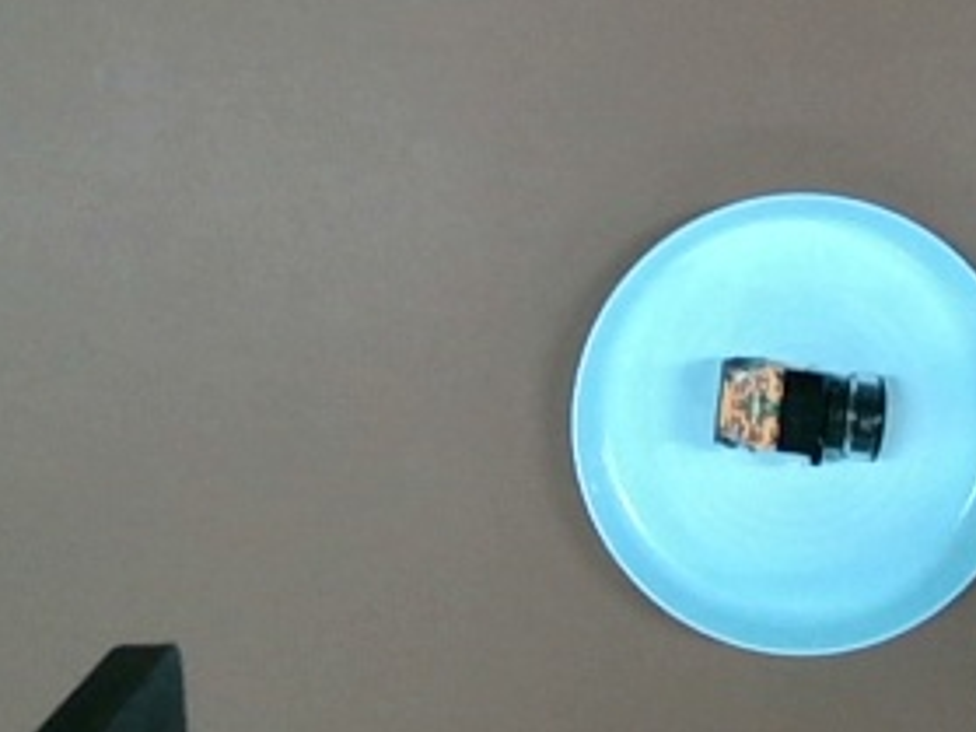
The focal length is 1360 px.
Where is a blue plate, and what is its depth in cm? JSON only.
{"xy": [771, 551], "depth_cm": 56.2}
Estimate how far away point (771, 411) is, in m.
0.537
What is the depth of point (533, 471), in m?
0.568
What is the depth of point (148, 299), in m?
0.570
